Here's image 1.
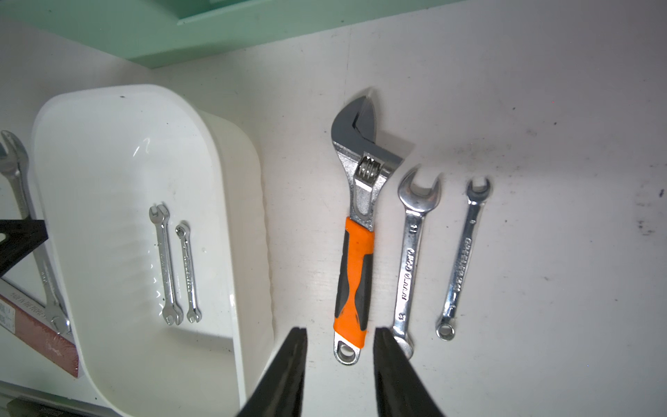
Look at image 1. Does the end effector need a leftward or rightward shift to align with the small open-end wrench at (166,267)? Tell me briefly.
Left, that's it.
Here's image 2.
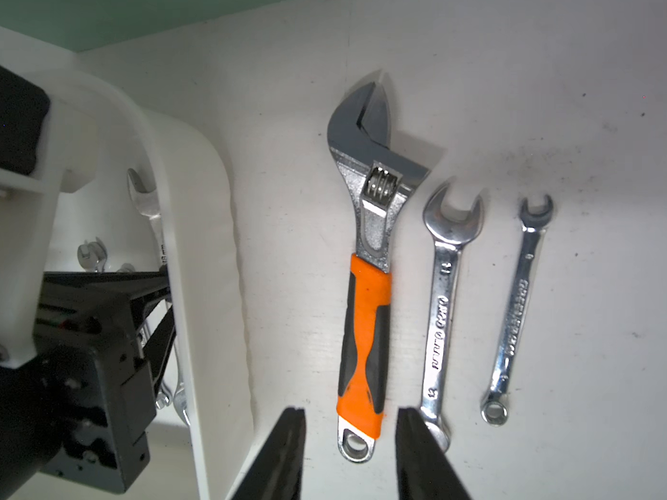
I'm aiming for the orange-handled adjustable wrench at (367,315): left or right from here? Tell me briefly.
Right, I think.
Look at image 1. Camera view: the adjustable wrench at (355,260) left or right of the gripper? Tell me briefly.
Going by the photo, right.
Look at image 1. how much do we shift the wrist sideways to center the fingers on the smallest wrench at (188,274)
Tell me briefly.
It comes to 5.8 in to the left.
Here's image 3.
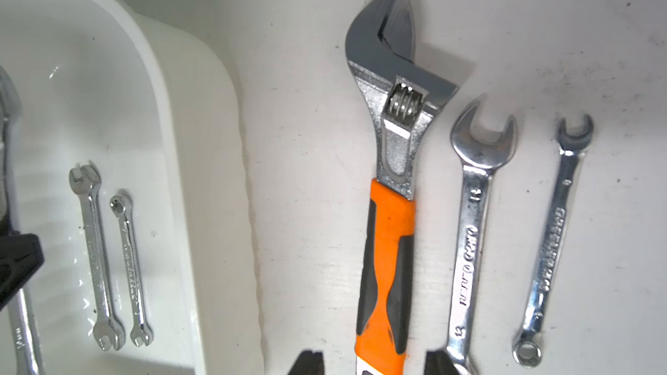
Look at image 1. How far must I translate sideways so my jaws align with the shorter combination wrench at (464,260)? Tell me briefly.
3.7 in to the right, roughly.
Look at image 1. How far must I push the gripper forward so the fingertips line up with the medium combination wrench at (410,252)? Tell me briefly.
The medium combination wrench at (410,252): 3.3 in.
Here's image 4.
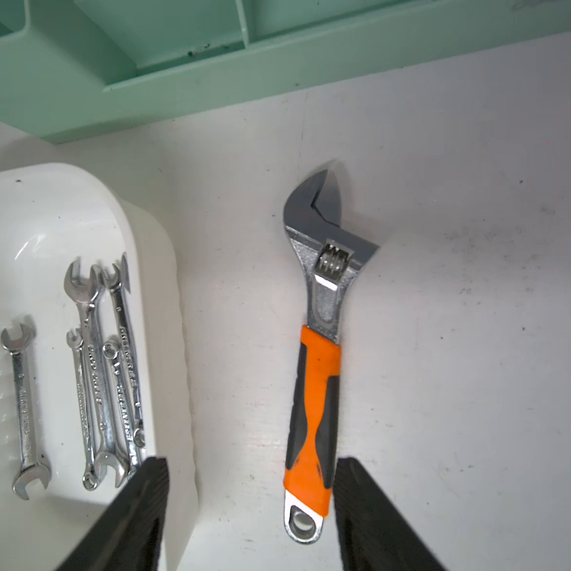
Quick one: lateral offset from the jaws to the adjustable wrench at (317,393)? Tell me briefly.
Approximately 1.6 in to the right.
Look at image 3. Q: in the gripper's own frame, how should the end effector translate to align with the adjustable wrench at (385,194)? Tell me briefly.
Correction is 0.4 in to the right and 0.1 in up.
